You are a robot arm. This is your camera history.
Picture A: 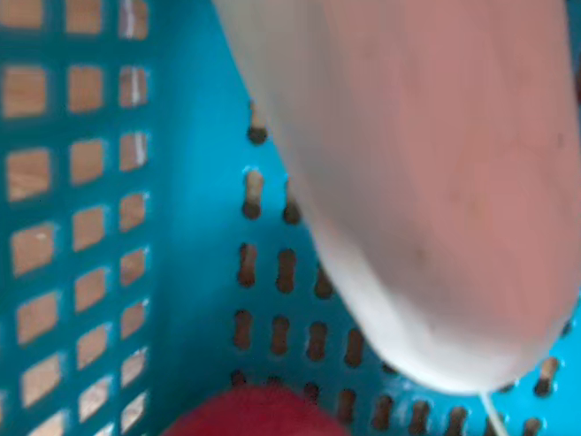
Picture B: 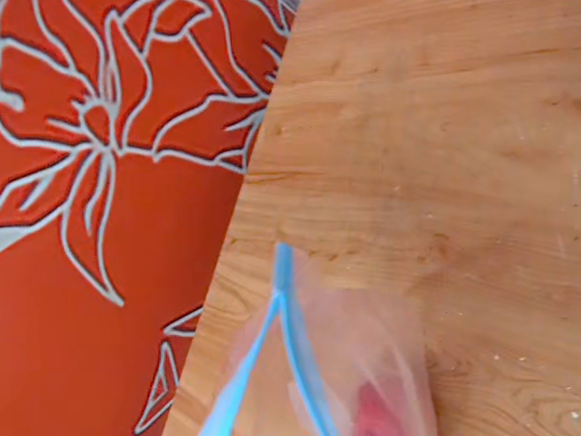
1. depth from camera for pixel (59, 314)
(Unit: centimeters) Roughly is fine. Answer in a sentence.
It's roughly 63 centimeters from the lens.
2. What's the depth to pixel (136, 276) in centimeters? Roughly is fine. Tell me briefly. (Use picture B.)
Somewhere near 68 centimeters.
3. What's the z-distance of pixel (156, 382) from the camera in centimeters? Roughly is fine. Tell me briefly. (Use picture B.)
71 centimeters or so.
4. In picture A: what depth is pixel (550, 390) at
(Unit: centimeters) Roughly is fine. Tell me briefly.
Looks like 14 centimeters.
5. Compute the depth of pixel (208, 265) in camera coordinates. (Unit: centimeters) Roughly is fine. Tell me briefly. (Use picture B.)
74 centimeters.
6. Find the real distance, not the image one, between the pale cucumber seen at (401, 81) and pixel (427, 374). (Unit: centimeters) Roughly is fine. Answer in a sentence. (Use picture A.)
I get 5 centimeters.
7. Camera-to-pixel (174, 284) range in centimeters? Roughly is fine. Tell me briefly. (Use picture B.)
Around 71 centimeters.
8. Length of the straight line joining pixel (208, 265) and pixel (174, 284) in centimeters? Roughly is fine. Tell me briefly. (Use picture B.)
Close to 5 centimeters.
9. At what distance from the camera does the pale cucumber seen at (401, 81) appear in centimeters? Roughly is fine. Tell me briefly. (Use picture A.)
Close to 8 centimeters.
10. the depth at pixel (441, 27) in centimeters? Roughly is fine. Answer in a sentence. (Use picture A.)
I'd say 8 centimeters.
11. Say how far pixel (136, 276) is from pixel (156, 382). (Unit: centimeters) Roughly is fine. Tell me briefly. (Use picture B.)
~13 centimeters
